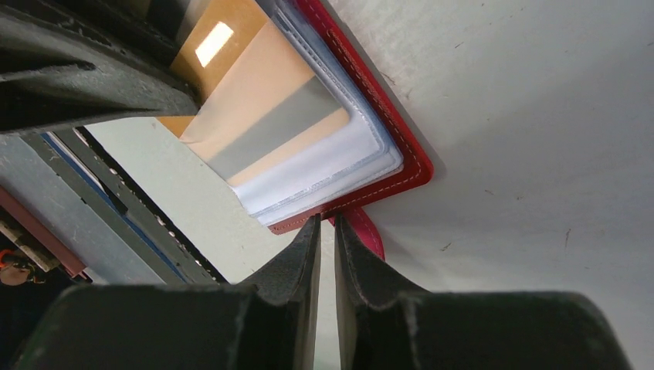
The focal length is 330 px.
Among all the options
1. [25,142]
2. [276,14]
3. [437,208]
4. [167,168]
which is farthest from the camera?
[25,142]

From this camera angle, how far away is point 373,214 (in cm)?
14.0

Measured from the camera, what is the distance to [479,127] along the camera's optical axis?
0.314 feet

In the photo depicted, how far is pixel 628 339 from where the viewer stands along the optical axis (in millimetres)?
113

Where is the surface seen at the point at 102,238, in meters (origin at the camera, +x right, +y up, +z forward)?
(-0.274, -0.065, 0.405)

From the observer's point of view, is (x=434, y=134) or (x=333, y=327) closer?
(x=434, y=134)

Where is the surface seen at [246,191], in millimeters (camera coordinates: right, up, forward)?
(-37, -3, 153)

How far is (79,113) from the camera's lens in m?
0.126

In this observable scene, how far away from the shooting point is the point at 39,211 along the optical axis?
0.515 metres

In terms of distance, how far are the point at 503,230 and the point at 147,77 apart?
133 millimetres

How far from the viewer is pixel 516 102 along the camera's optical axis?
3.42 inches

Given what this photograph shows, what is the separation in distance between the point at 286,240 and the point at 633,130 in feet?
0.513

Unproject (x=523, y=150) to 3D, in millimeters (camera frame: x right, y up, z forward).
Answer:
(56, 10, 93)

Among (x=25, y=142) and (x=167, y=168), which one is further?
(x=25, y=142)

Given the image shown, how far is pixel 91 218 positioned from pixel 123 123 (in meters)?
0.232

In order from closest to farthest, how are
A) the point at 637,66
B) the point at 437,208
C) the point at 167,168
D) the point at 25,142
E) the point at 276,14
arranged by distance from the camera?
the point at 637,66 < the point at 276,14 < the point at 437,208 < the point at 167,168 < the point at 25,142

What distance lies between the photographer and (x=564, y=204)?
9.6cm

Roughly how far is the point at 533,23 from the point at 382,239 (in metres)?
0.097

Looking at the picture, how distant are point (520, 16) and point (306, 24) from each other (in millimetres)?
57

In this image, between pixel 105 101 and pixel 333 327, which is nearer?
pixel 105 101

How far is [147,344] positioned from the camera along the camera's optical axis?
0.030m

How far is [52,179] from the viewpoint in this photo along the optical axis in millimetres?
360

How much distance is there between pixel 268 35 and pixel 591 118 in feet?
0.298
